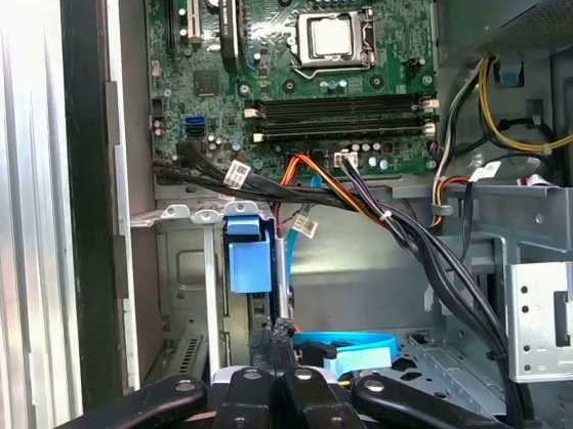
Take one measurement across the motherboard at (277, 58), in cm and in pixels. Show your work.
True size ~ 24.5 cm
Edge pixels: (150, 58), (433, 58)
Size in pixels = 433 - 150 = 283 px
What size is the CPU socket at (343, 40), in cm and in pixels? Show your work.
True size ~ 6.6 cm
Edge pixels: (296, 42), (373, 39)
Size in pixels = sqrt((373 - 296)**2 + (42 - 39)**2) = 77 px
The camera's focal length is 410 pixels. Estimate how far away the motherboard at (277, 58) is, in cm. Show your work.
Depth = focal length * true size / size in pixels = 410 * 24.5 / 283 = 35.5 cm
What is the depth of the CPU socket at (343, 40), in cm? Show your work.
Depth = focal length * true size / size in pixels = 410 * 6.6 / 77 = 35.1 cm
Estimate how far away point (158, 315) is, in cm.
34.1
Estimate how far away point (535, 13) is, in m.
0.246
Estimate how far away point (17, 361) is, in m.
0.371
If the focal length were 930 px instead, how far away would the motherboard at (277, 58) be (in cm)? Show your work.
Depth = focal length * true size / size in pixels = 930 * 24.5 / 283 = 80.5 cm
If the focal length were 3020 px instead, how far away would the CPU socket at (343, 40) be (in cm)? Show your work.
Depth = focal length * true size / size in pixels = 3020 * 6.6 / 77 = 258.9 cm
